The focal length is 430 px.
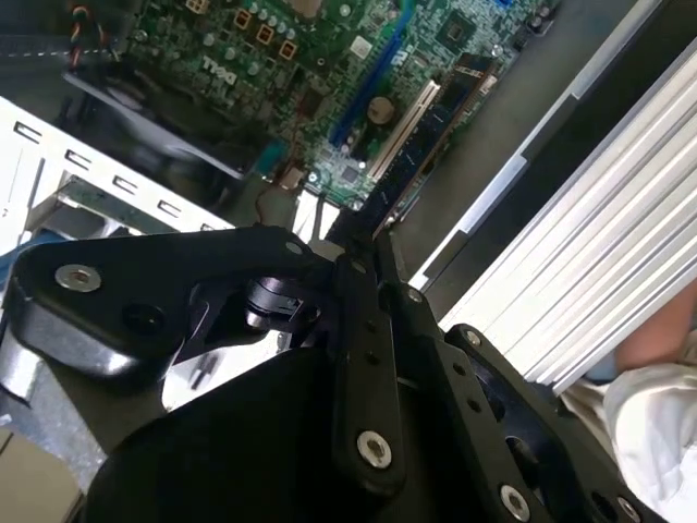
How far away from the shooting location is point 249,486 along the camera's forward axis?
0.059 m

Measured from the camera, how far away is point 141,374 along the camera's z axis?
66 millimetres

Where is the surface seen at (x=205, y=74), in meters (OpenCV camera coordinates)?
(-0.107, -0.140, 0.323)

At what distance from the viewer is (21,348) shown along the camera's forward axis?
0.066 m

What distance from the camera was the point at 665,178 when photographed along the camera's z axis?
377mm

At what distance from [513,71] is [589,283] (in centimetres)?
23.1

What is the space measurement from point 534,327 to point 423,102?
0.267 metres

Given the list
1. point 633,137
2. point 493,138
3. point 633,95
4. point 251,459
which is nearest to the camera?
point 251,459

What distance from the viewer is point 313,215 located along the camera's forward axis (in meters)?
0.375

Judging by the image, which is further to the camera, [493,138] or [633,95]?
[493,138]

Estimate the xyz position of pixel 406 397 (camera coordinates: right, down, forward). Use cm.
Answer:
(1.2, 2.8, 8.7)

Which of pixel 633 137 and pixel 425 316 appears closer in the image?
pixel 425 316

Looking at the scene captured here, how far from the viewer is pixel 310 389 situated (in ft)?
0.265

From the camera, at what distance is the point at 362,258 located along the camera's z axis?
136 mm

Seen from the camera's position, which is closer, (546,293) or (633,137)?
(633,137)

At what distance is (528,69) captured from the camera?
0.291m

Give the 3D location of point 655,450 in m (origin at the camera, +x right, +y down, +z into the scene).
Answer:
(0.437, 0.270, 0.606)

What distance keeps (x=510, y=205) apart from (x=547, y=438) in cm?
14.0

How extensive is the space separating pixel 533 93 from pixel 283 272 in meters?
0.238

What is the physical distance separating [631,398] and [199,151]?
2.388 feet

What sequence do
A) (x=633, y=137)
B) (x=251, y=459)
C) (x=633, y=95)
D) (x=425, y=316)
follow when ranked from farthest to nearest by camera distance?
(x=633, y=137) → (x=633, y=95) → (x=425, y=316) → (x=251, y=459)

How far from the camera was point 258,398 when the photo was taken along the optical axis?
7.3 cm
